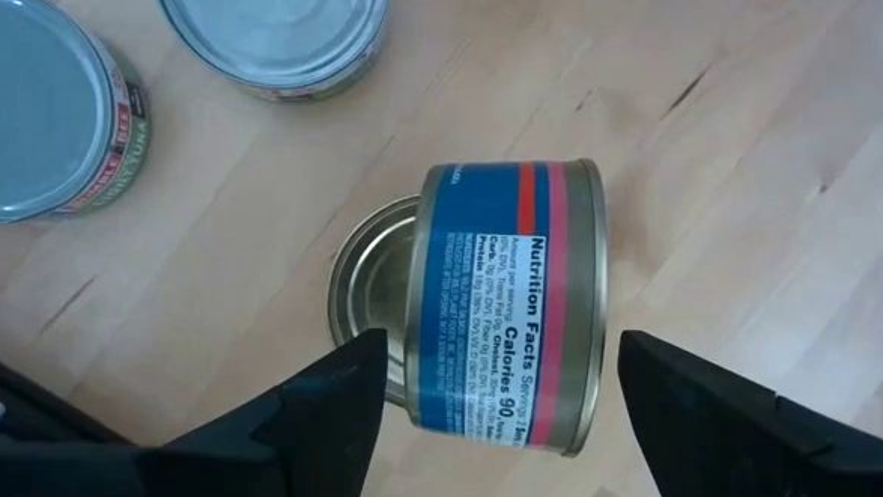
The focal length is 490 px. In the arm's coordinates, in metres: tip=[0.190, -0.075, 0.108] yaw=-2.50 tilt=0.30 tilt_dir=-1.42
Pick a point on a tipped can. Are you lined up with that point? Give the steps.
Tipped can: pixel (509, 303)
Where the gripper would land: (489, 348)
Error right in the image: about 0.003 m
Error up in the image: about 0.011 m
Image right, in the arm's axes = (cos(yaw), sin(yaw)) = (cos(-2.50), sin(-2.50)) = (-0.801, -0.598)
Image up, in the arm's axes = (-sin(yaw), cos(yaw)) = (0.598, -0.801)
Move = error right * image right + error up * image up = 0.003 * (-0.801, -0.598) + 0.011 * (0.598, -0.801) = (0.004, -0.011) m
Goal = tip + move = (0.190, -0.075) + (0.004, -0.011) = (0.194, -0.086) m
Distance to move = sqrt(0.004^2 + (-0.011)^2) = 0.012 m
Lined up (within 0.02 m)? 0.012 < 0.02, so yes
